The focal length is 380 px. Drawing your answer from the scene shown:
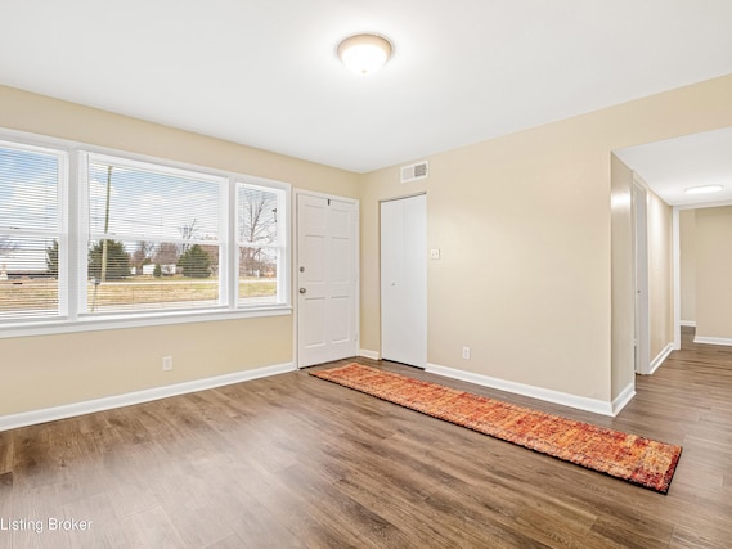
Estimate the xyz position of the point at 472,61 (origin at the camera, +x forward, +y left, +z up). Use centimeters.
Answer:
(252, -70, 141)

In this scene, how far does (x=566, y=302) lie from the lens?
11.3 feet

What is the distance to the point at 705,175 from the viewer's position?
3873mm

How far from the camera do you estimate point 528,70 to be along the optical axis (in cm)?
263

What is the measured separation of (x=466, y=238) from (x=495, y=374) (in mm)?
1471

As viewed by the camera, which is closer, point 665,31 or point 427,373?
point 665,31

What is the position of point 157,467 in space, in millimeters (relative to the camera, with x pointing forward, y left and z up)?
(2327, 1288, -1191)

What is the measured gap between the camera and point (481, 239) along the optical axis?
405 cm

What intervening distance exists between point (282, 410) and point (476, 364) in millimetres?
2090

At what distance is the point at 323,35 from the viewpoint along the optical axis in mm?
2254

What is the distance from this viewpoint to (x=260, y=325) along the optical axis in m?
4.36

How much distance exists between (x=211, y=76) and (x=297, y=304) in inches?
105

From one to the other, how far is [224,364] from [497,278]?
300 cm

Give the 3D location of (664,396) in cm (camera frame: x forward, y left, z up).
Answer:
(367, -284, -116)

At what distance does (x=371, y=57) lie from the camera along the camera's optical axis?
235 cm

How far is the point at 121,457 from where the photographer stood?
96.1 inches

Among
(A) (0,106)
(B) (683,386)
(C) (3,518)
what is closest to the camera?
(C) (3,518)

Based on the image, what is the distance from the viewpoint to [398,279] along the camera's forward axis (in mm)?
5011

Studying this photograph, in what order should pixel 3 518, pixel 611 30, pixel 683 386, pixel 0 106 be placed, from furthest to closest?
1. pixel 683 386
2. pixel 0 106
3. pixel 611 30
4. pixel 3 518

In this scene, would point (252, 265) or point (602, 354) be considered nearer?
point (602, 354)

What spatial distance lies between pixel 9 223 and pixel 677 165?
18.7ft

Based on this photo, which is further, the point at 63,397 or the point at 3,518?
the point at 63,397

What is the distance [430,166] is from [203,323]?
310 cm
